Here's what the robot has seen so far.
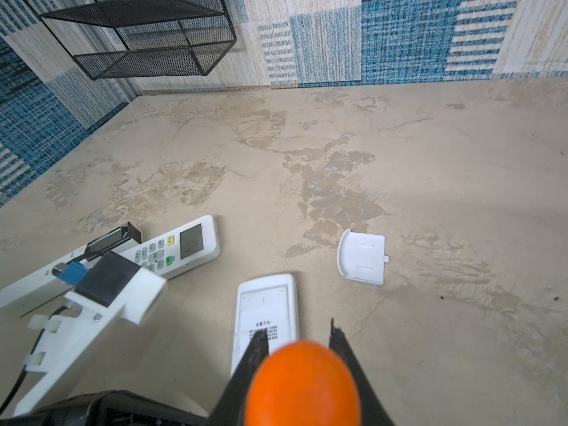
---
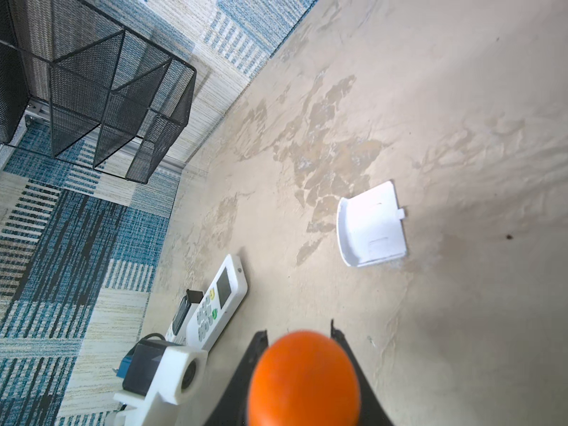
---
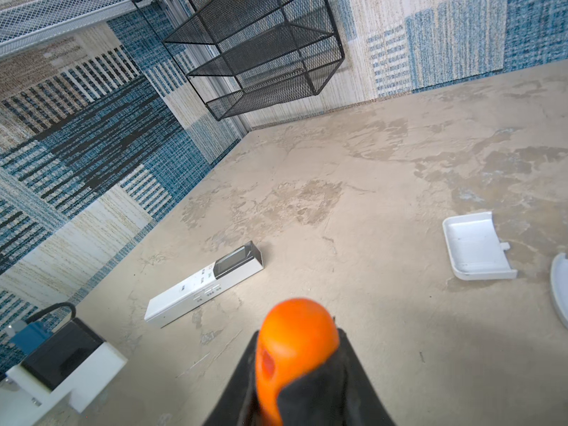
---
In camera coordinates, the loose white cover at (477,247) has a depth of 0.184 m.
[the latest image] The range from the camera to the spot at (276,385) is 0.063 m.
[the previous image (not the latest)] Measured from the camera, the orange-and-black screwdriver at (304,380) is 0.055 m away.
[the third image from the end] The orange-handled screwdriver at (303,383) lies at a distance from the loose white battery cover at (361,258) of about 0.186 m.
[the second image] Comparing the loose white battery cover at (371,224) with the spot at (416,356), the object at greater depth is the loose white battery cover at (371,224).
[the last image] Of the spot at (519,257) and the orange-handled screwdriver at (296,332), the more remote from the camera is the spot at (519,257).
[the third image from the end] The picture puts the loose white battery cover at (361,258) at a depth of 0.228 m.
